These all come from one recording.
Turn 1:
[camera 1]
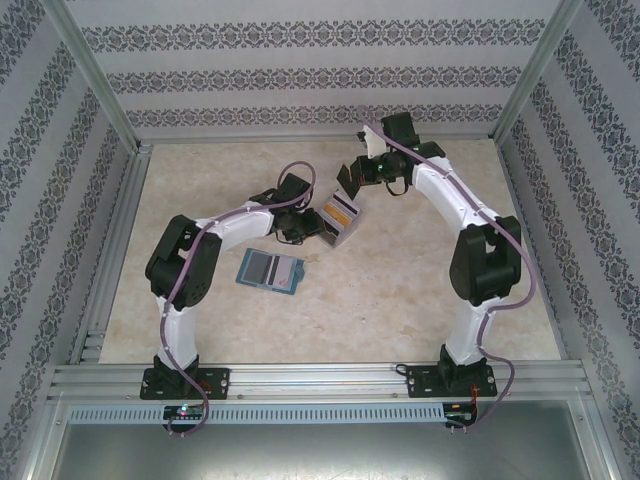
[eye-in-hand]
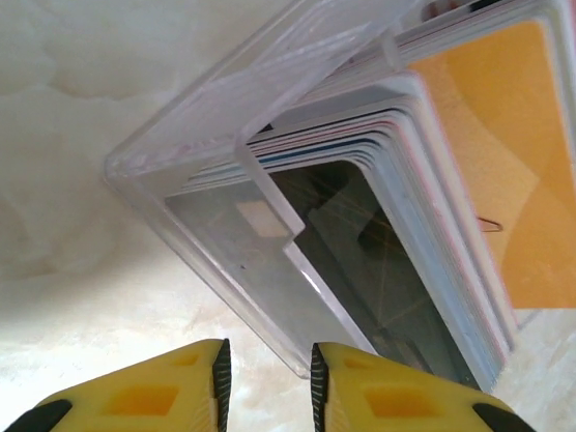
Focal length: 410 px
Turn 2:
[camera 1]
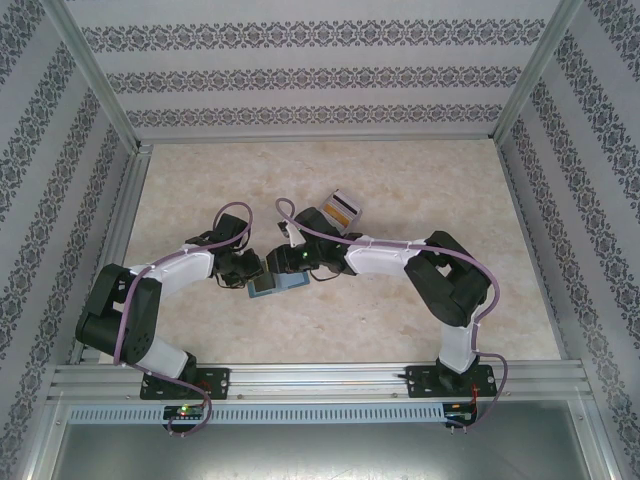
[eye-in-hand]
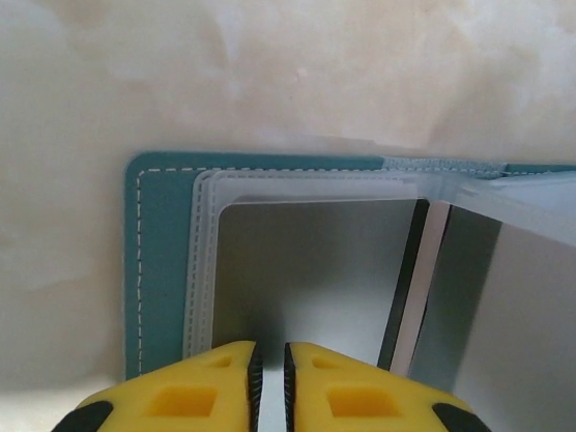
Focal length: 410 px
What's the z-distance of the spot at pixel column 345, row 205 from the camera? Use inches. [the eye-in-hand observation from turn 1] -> The camera is separated from the spot at pixel column 345, row 205 by 3.0 in.
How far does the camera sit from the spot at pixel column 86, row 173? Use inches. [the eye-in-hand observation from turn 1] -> Looking through the camera, the spot at pixel column 86, row 173 is about 3.8 in away.
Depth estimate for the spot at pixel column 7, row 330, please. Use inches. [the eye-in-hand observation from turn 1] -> From the lens, the spot at pixel column 7, row 330 is about 3.8 in away.
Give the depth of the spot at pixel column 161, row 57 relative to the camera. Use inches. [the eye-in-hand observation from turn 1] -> The spot at pixel column 161, row 57 lies at roughly 4.0 in from the camera.
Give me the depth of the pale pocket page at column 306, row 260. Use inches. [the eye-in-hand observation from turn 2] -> The camera depth at the pale pocket page at column 306, row 260 is 3.7 in.
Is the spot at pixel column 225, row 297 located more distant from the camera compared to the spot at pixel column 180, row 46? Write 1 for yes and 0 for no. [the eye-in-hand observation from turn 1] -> 1
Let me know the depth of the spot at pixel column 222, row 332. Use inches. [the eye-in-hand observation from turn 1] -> The distance between the camera and the spot at pixel column 222, row 332 comes out to 5.1 in.
